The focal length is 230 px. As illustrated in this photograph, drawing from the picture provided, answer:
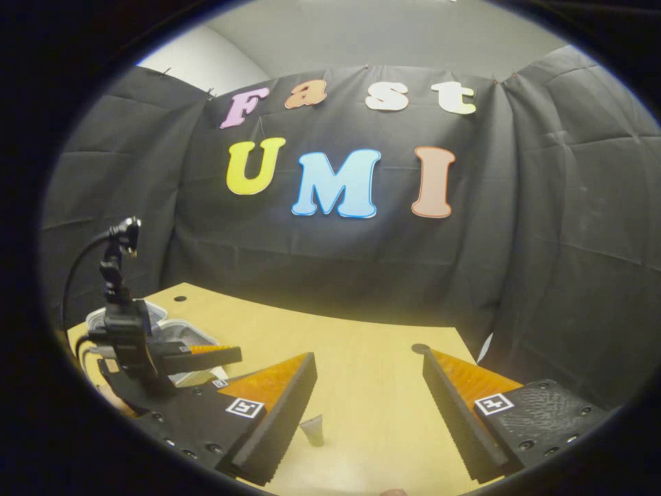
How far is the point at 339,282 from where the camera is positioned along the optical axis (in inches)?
32.81

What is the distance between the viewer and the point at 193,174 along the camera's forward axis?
3.352 feet

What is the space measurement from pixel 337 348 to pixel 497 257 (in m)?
0.659

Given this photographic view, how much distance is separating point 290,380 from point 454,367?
9.7 centimetres

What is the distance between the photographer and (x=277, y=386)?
0.312ft

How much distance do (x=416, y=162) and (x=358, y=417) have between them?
0.885 m

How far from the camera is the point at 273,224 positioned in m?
0.900

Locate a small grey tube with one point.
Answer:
(315, 430)

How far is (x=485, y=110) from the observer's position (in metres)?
0.601

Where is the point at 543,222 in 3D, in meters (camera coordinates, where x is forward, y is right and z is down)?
(0.458, 0.680, -0.107)

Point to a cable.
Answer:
(76, 264)

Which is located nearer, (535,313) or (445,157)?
(535,313)

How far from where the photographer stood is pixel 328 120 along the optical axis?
817mm

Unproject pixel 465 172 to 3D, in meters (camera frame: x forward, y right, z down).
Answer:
(0.669, 0.492, -0.332)

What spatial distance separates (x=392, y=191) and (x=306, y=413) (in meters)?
0.794

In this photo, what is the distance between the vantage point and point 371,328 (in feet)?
2.064

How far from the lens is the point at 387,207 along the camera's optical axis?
0.765m

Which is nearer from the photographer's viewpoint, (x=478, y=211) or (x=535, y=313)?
(x=535, y=313)
